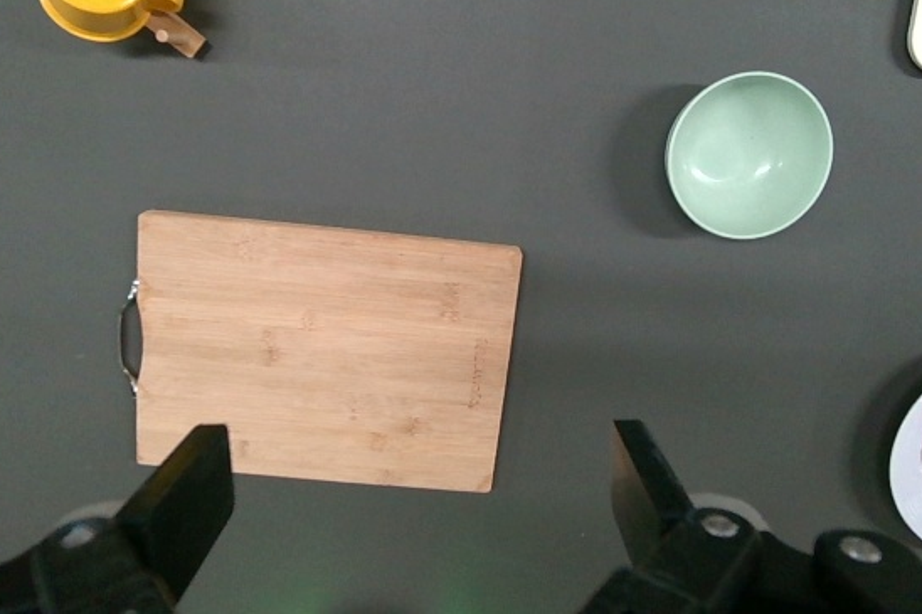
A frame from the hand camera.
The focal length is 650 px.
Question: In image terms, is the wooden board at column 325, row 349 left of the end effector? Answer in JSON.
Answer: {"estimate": true}

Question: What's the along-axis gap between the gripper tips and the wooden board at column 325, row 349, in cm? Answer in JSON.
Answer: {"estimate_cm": 41.1}

